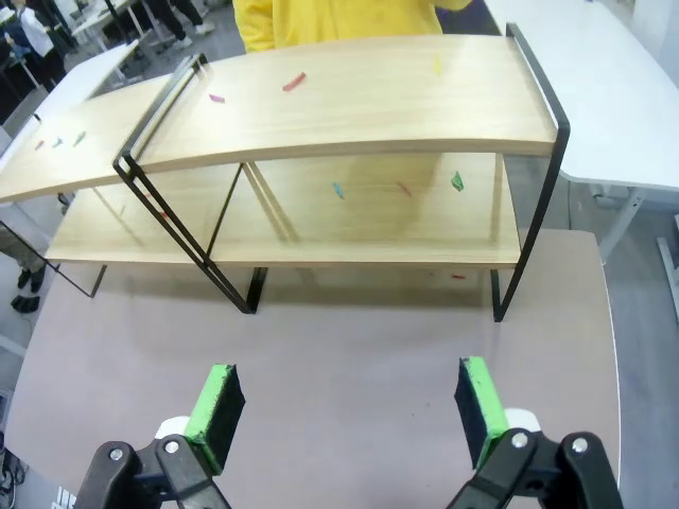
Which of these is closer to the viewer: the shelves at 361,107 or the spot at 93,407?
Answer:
The shelves at 361,107
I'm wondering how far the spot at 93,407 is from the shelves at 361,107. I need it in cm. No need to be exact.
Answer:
Around 69 centimeters
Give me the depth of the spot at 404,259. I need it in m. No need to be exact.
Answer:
Around 0.44 meters
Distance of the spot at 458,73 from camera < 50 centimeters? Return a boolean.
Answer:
True
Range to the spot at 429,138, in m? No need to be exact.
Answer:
Around 0.29 meters
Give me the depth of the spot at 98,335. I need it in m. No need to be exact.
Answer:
Around 0.67 meters
